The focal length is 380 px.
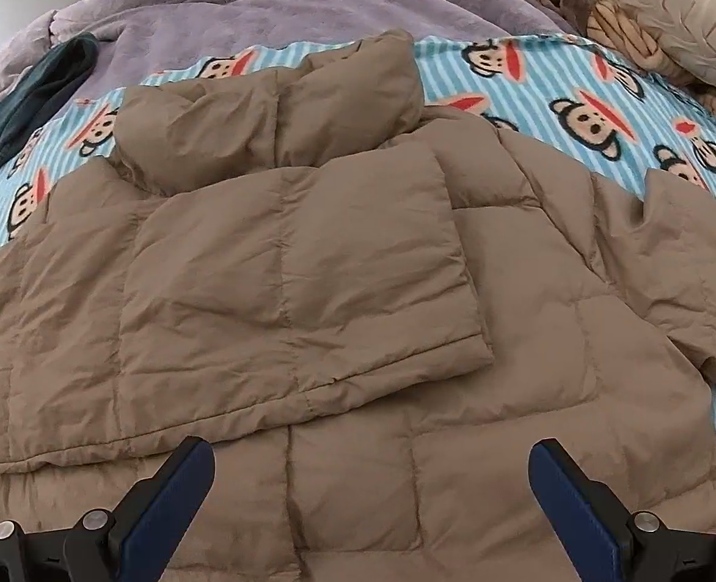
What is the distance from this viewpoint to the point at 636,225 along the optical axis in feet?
0.656

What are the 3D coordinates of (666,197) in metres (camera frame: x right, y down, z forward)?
(0.230, -0.078, 0.208)

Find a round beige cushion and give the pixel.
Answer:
[714, 6]

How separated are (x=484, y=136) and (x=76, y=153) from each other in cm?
39.1

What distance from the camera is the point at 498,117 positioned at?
11.47 inches

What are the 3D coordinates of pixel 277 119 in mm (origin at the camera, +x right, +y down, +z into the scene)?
(-53, -114, 229)

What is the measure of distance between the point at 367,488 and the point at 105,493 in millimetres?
145

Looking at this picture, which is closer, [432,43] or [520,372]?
[520,372]

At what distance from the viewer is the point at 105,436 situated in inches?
6.15

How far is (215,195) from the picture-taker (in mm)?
215

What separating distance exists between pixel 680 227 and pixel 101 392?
38.1cm

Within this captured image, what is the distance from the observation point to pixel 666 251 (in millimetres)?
186

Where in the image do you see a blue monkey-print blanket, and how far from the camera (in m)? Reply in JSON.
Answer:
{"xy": [610, 116], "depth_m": 0.272}

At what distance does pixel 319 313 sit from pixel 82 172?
23.6 cm

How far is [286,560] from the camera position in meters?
0.135

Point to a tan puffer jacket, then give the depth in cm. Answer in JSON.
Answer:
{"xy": [366, 464], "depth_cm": 15.6}

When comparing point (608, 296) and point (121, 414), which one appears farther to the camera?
point (608, 296)

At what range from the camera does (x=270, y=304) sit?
0.186 meters

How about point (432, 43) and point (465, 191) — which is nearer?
point (465, 191)

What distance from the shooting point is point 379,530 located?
0.463 feet
